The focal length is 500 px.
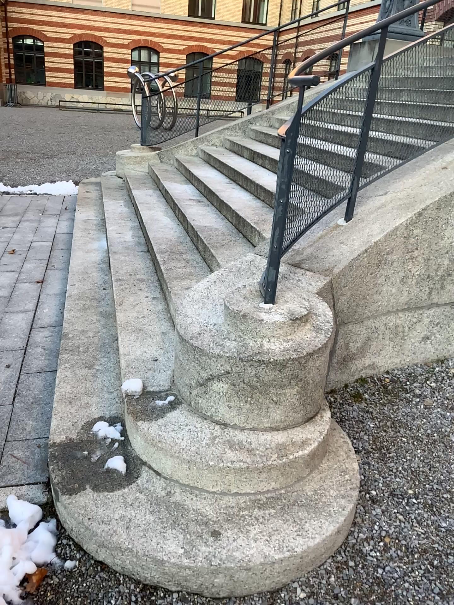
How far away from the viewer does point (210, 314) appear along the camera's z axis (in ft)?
7.31

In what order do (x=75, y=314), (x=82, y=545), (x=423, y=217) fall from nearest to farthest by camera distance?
(x=82, y=545) < (x=423, y=217) < (x=75, y=314)

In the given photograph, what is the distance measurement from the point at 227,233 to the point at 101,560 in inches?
97.6

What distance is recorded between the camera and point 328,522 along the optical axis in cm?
182

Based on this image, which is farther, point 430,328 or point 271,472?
point 430,328

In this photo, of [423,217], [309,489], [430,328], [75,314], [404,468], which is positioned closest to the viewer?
[309,489]

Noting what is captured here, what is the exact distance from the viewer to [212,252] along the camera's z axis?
3.43 meters

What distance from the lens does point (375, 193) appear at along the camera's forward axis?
294cm

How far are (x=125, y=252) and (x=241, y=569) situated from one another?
290cm

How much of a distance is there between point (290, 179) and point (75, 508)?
1.73 meters

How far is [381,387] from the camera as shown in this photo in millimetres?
2900

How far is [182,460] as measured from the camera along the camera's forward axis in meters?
1.90

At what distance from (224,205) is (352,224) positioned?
5.75 feet

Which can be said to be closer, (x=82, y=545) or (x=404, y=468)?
(x=82, y=545)

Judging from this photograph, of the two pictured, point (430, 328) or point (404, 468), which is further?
point (430, 328)

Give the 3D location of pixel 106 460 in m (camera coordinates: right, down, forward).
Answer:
(-0.48, 0.66, 2.01)

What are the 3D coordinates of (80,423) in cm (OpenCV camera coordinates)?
(-66, 58, 226)

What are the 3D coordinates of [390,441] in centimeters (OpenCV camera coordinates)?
(81, 72, 246)

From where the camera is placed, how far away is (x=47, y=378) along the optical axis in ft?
9.07

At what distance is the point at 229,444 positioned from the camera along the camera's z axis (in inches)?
76.3

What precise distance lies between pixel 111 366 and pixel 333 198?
59.1 inches

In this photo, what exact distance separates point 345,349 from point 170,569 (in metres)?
1.56

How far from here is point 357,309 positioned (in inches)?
109
